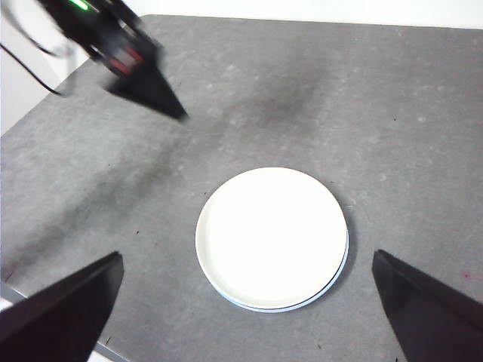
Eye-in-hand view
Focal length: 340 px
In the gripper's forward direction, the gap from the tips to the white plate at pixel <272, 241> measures 0.309 metres.
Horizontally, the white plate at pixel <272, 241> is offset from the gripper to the right.
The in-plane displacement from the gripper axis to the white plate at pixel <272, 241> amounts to 0.035 metres to the right and 0.182 metres down.
